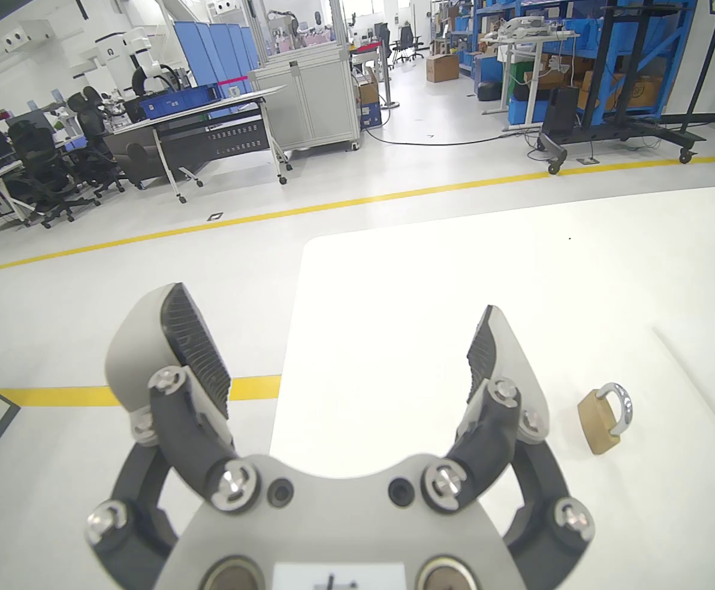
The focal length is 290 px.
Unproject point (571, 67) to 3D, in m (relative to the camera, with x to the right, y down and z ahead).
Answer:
(1.841, -1.949, 2.321)

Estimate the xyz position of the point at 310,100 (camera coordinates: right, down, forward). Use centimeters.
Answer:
(-44.1, -183.6, 264.2)

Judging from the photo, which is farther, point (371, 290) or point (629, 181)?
point (629, 181)

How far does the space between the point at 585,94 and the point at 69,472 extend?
400.0cm

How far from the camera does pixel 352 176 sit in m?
2.463

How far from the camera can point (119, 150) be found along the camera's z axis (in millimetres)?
3064

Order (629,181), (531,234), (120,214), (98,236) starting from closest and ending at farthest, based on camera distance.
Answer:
(531,234) → (629,181) → (98,236) → (120,214)

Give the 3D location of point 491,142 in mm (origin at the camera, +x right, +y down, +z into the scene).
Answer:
(1179, -1346, 2506)

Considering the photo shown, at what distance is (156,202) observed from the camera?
2.908 meters

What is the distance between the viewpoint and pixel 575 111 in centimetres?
193.7

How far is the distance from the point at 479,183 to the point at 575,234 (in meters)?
1.828

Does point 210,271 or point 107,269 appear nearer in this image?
point 210,271

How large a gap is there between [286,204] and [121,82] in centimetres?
249.9

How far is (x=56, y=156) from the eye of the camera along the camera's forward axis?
3068 mm

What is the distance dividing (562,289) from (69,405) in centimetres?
191.7

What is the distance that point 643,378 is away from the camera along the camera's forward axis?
0.880 feet

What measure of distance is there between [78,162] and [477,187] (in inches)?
190.23

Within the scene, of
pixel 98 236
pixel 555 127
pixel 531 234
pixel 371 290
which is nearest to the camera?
pixel 371 290

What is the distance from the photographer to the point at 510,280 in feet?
1.254

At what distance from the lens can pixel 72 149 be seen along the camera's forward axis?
334.4 cm

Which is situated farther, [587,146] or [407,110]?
[407,110]

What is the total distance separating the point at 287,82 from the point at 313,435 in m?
3.107

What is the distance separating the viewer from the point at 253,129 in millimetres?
2584
